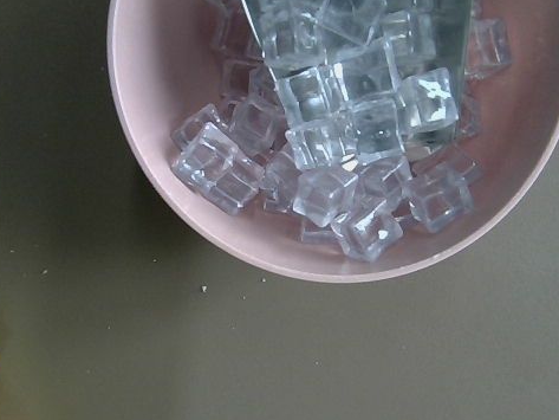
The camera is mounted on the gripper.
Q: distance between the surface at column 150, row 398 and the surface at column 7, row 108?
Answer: ~19.9 centimetres
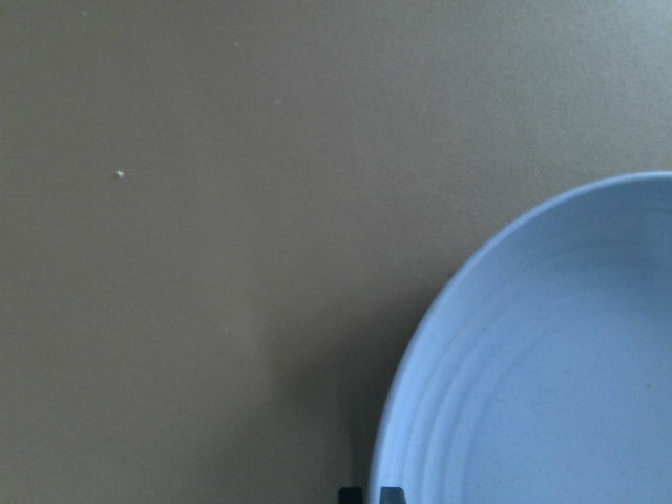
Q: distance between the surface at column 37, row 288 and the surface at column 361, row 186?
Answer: ~10.6 centimetres
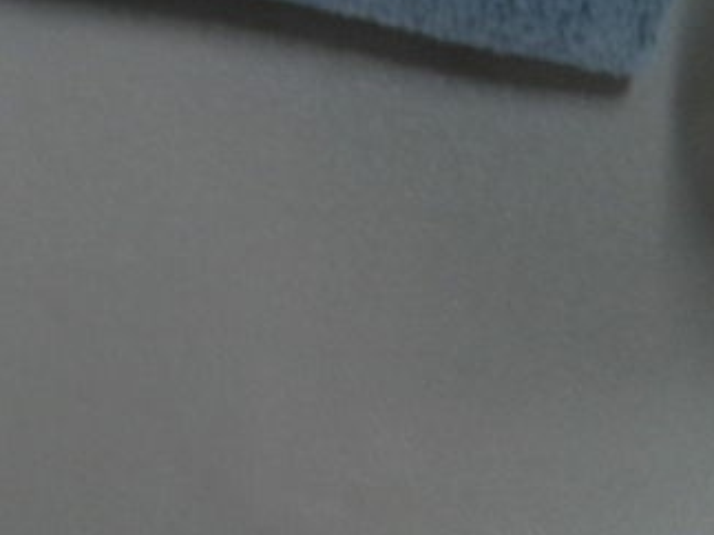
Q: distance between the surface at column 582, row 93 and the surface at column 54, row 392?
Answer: ~10.0 centimetres
